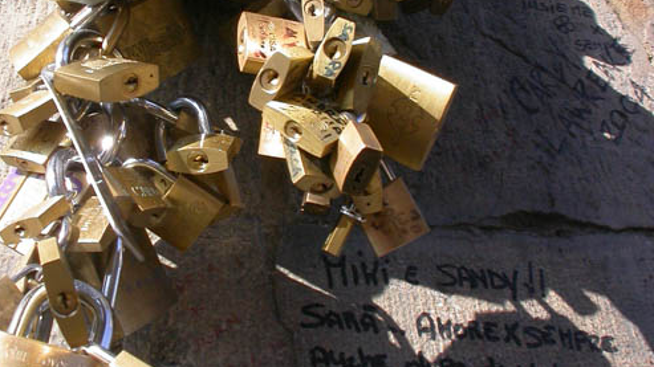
In camera coordinates, the padlock shackle near <84, 296> has a depth of 52.0 centimetres.
